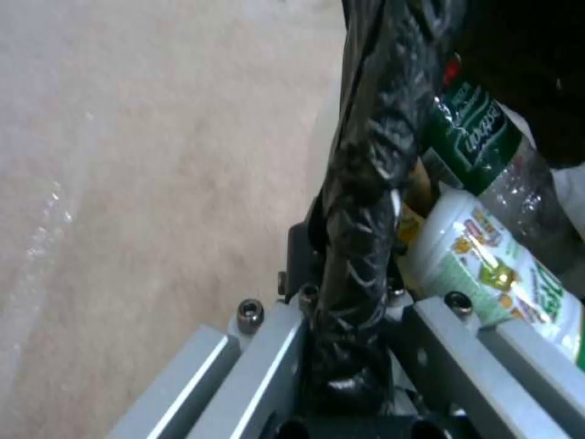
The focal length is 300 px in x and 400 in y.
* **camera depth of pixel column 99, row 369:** 0.441 meters.
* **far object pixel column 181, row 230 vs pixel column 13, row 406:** Pixel column 181, row 230.
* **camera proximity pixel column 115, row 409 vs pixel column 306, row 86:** Pixel column 115, row 409.
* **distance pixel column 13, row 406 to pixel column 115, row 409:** 0.130 meters.
